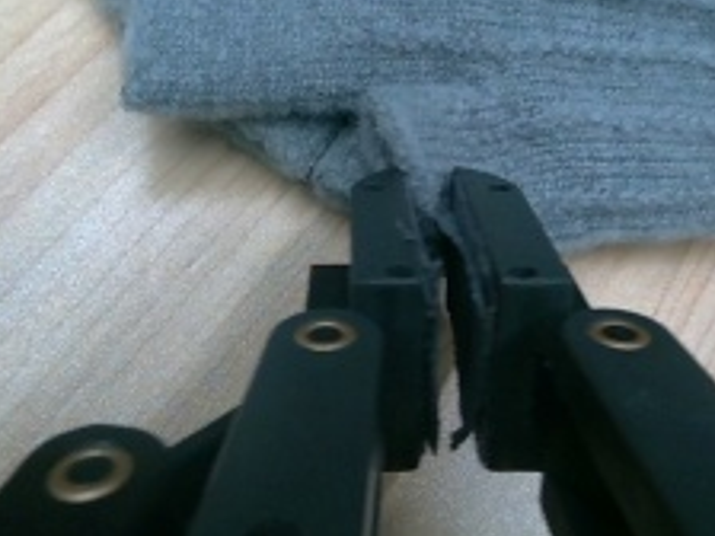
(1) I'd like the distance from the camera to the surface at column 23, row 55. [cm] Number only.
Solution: 11.6
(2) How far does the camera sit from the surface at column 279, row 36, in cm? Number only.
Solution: 9.7
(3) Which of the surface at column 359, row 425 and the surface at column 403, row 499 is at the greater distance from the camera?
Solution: surface at column 403, row 499
